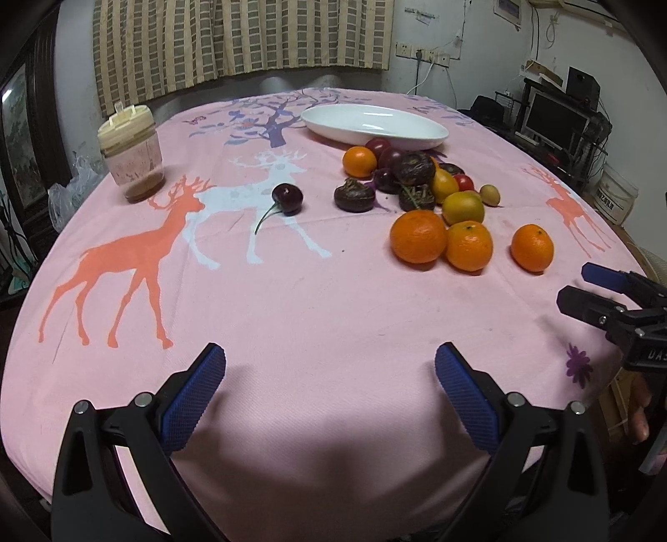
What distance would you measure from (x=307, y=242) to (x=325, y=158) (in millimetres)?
168

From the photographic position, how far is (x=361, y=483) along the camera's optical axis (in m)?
0.088

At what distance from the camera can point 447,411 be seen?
110 mm

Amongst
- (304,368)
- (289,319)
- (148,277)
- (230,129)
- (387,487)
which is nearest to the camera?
(387,487)

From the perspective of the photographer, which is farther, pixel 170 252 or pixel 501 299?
pixel 170 252

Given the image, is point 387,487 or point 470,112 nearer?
point 387,487

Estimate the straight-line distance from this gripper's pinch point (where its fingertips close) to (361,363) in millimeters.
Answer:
22

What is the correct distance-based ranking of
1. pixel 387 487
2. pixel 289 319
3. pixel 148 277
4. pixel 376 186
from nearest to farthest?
pixel 387 487 → pixel 289 319 → pixel 148 277 → pixel 376 186

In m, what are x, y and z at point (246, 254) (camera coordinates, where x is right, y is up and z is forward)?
(-0.063, 0.016, 0.189)

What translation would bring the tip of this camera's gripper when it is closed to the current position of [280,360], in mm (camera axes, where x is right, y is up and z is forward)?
(-27, -12, 2)

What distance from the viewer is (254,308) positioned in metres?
0.156

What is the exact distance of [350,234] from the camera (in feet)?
0.675

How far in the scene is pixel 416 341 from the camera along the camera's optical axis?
140mm

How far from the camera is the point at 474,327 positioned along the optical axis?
14.5 cm

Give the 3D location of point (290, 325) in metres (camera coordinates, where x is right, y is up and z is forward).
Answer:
(-0.023, -0.030, 0.148)

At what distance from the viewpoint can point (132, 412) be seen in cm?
5.4

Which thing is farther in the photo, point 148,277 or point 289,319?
point 148,277

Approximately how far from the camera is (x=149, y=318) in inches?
5.79

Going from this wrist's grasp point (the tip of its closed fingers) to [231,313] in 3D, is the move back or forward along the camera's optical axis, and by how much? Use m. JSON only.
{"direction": "forward", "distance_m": 0.023}

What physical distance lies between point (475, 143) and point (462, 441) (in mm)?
532

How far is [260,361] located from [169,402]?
0.231 feet

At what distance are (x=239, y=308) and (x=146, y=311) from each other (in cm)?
7.6

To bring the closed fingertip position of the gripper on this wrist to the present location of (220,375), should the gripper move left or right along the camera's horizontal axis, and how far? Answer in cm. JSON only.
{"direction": "left", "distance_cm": 5.0}

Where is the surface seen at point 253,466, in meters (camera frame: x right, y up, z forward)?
(-0.036, -0.090, 0.092)

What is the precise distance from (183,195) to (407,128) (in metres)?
0.410

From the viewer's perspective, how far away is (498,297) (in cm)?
16.2

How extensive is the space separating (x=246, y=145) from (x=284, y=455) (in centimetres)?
40.0
